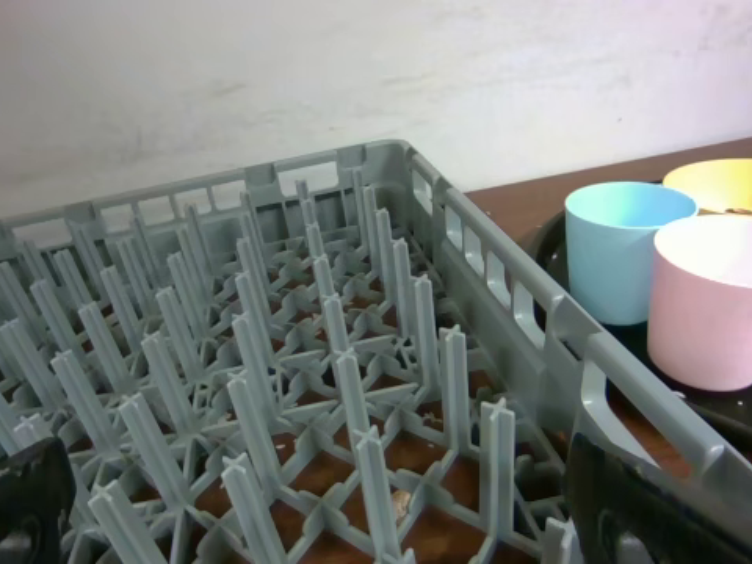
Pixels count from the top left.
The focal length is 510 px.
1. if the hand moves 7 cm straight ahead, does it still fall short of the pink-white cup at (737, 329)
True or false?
True.
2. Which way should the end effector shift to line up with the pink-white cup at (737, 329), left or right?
Right.
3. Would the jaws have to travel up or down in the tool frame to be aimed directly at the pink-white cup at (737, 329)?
Down.
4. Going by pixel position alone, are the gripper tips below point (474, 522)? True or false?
False.
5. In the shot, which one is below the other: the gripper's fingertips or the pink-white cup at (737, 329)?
The gripper's fingertips.
